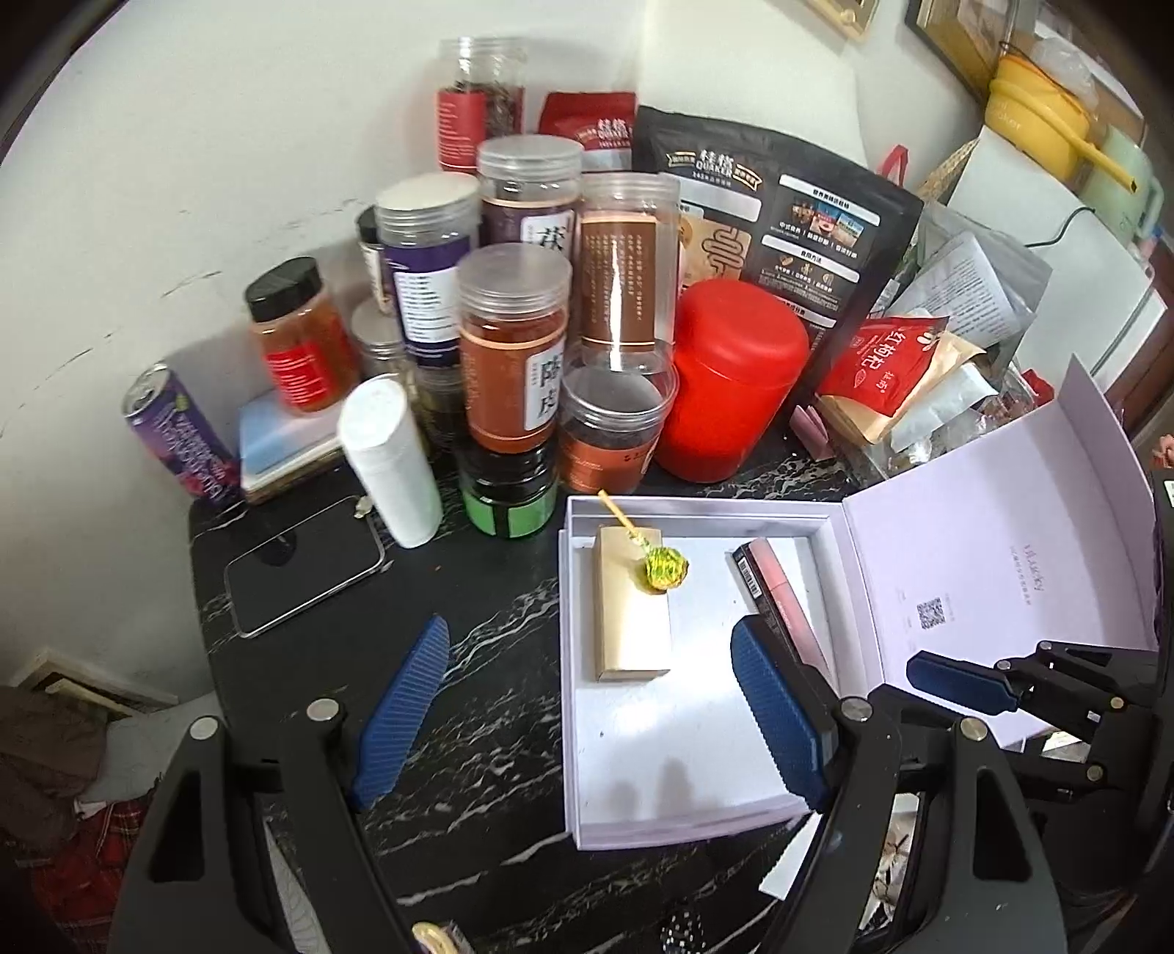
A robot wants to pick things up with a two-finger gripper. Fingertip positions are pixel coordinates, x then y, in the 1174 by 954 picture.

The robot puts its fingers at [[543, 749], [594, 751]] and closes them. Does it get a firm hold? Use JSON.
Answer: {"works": true}

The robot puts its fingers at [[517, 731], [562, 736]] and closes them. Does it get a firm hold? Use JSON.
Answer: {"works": false, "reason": "finger_hits_object"}

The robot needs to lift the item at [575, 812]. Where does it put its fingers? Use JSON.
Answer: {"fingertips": [[547, 765], [591, 764]]}

